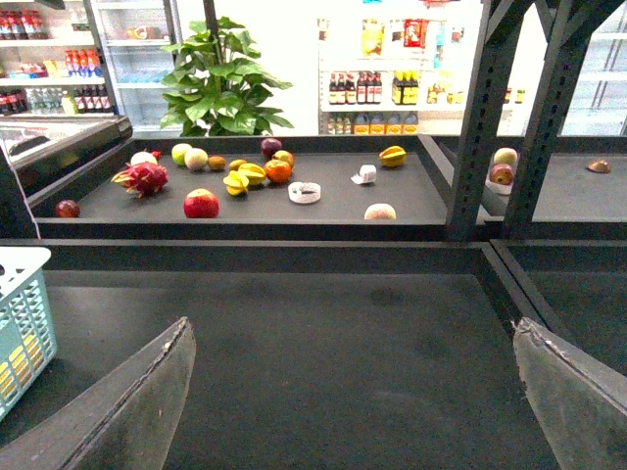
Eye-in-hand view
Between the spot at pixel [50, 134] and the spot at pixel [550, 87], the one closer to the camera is the spot at pixel [550, 87].
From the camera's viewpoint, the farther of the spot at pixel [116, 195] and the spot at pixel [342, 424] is the spot at pixel [116, 195].
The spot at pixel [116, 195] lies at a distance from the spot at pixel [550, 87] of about 122 cm.
